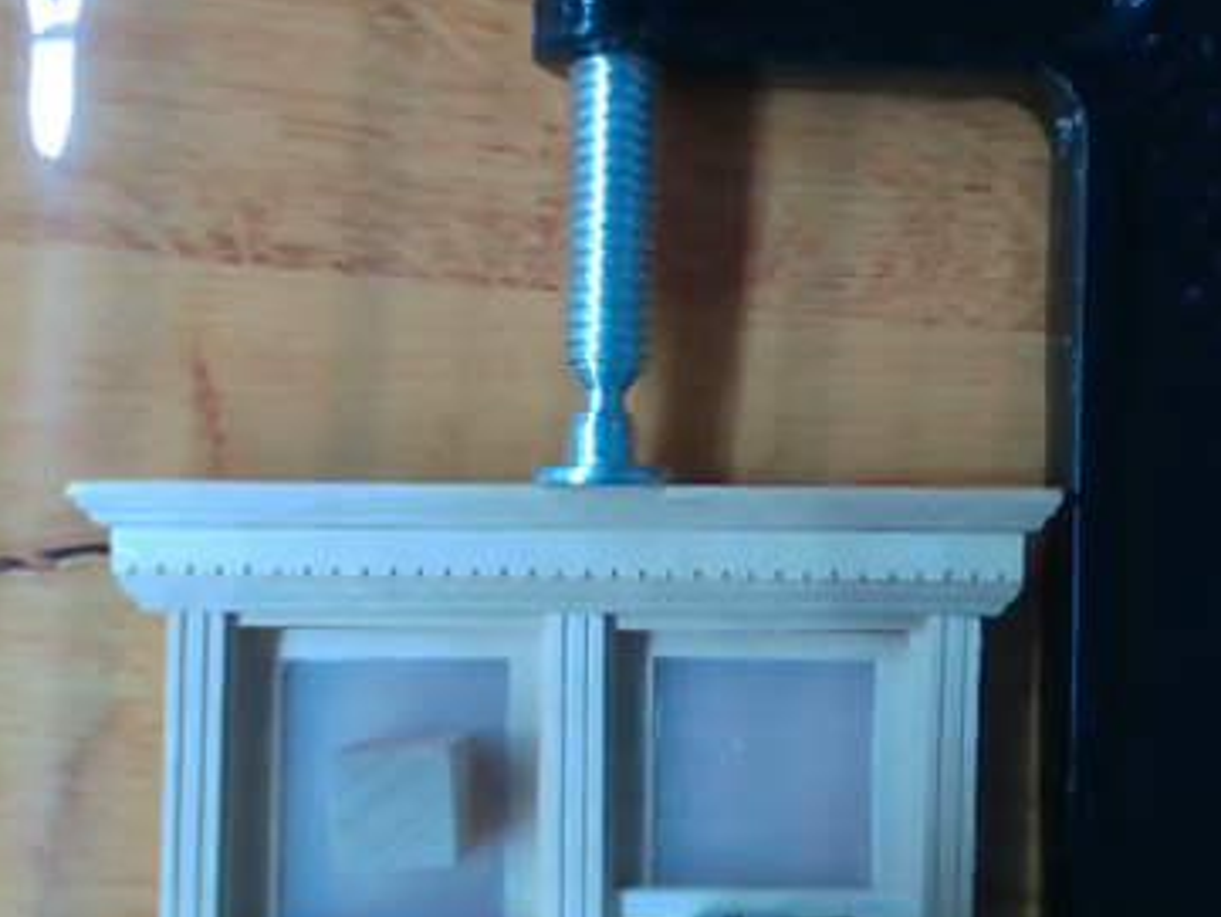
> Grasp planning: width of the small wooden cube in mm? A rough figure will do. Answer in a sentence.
It's about 20mm across.
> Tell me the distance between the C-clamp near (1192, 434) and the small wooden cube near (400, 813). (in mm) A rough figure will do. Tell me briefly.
Close to 148mm.
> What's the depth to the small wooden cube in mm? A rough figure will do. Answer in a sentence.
The small wooden cube sits about 251mm away.
